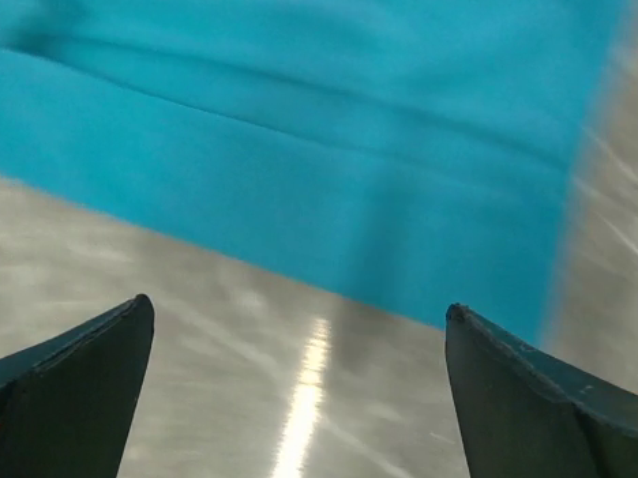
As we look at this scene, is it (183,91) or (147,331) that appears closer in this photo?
(147,331)

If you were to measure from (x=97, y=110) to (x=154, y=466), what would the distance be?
23.4cm

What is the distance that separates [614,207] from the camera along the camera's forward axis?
30.5cm

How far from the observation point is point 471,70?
328 millimetres

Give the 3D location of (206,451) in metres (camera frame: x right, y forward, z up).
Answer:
(-0.069, 0.322, -0.130)

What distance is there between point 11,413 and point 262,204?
10.02 inches

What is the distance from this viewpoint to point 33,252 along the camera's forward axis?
0.362 metres

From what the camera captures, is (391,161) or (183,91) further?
(183,91)

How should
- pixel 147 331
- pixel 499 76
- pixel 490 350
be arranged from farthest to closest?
pixel 499 76
pixel 147 331
pixel 490 350

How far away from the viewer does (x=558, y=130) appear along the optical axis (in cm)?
31.6

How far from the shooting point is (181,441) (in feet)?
1.068

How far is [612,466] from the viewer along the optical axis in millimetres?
63

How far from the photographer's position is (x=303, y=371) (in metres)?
0.320

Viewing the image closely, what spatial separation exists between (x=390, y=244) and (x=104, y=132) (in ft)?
0.668

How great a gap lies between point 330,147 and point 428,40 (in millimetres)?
92

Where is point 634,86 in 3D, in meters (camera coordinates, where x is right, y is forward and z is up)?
(0.186, 0.313, 0.090)

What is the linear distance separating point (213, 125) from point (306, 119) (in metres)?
0.060

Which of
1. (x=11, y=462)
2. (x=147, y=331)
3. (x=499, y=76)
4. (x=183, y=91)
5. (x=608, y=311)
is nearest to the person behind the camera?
(x=11, y=462)

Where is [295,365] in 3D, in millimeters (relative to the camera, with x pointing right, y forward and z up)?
(-14, 321, -77)

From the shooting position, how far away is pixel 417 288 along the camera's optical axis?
1.019ft

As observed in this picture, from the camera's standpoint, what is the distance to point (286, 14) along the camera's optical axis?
0.353 m

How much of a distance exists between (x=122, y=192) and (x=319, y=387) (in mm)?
181

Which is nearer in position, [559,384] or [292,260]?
[559,384]
